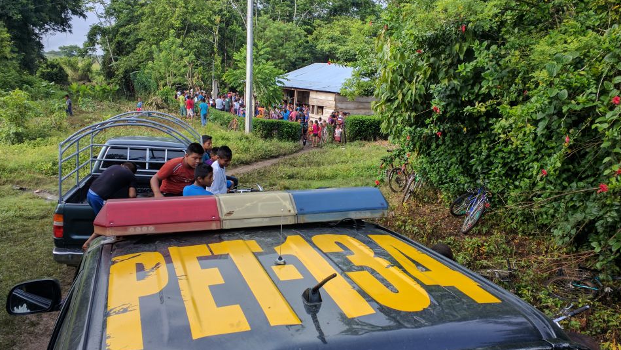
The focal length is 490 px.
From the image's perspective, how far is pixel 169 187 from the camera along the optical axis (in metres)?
6.56

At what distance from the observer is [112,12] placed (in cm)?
3906

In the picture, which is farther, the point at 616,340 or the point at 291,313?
the point at 616,340

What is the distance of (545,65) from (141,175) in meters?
6.12

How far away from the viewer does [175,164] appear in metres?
6.48

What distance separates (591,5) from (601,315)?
400 centimetres

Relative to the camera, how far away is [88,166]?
13.7 metres

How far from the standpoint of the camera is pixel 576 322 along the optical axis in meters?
5.26

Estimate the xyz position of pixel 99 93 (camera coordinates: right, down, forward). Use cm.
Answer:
(-1361, -526, 3150)

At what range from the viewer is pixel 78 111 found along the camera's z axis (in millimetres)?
26408

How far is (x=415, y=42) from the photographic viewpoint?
7634mm

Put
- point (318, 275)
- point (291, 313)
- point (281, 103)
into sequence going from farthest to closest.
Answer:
1. point (281, 103)
2. point (318, 275)
3. point (291, 313)

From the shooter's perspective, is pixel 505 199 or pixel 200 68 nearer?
pixel 505 199

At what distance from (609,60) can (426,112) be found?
3613mm

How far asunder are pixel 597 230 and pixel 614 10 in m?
2.82

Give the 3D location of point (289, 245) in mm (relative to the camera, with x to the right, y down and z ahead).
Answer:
(-115, 387, 2669)

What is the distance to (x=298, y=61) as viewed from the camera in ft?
124

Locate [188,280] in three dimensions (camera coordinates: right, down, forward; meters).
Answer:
(-0.56, 0.48, 2.21)

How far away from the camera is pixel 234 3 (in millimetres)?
33063

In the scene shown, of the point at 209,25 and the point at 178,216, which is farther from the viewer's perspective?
the point at 209,25

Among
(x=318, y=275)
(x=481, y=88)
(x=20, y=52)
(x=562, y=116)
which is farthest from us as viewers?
(x=20, y=52)

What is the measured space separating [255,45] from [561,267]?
28.9 meters

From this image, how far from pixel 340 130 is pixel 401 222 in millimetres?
13390
